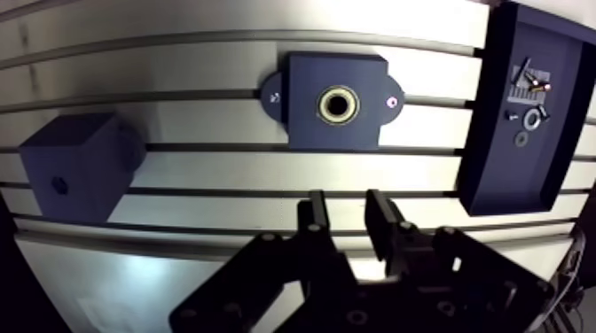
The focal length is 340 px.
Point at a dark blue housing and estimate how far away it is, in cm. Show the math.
Pixel: (310, 124)
Opposite edges: (259, 98), (404, 104)
Span in pixels = √((404 - 259)² + (104 - 98)²) = 145 px
Actual span ≈ 12.0 cm
Depth = focal length · actual span / span in pixels = 340 · 12.0 / 145 = 28.1 cm
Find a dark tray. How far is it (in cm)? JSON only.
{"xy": [519, 181], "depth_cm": 31.4}
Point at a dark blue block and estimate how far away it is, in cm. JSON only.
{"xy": [74, 168], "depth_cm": 23.1}
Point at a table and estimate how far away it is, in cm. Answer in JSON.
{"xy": [177, 120], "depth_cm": 28.9}
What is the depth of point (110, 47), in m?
0.259
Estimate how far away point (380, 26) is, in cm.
24.4
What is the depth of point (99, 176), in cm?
25.2
